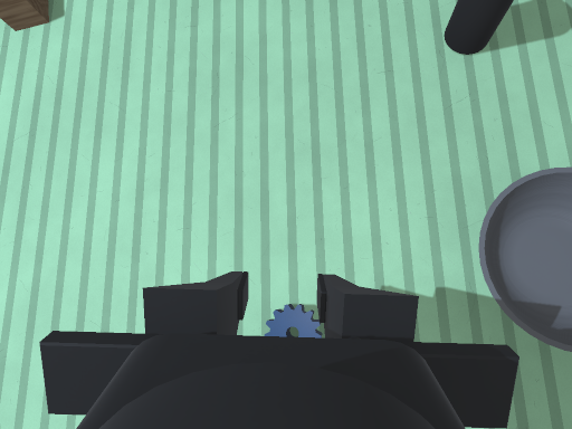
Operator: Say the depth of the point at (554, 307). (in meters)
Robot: 0.215
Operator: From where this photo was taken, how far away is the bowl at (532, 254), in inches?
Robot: 8.8
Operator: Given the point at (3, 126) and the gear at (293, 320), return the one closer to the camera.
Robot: gear at (293, 320)
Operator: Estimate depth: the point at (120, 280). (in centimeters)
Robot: 25.4
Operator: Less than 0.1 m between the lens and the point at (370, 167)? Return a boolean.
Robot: false
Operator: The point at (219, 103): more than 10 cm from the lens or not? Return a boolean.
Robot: true
